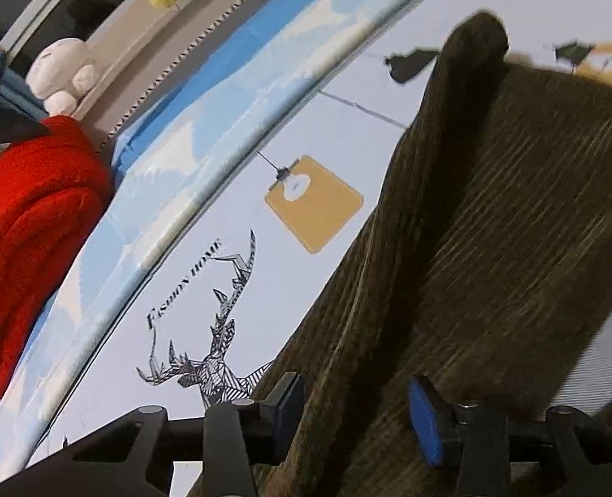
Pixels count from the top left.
**what's the real distance the point at (581, 273) to the point at (363, 403)
Give it in centimetres. Round it.**
11

**Which has the larger distance to the camera, the point at (363, 403) or the point at (30, 450)?**
point at (30, 450)

**how far away is the point at (554, 305) from the point at (214, 166)
Give it in centimetres. Round it.**
43

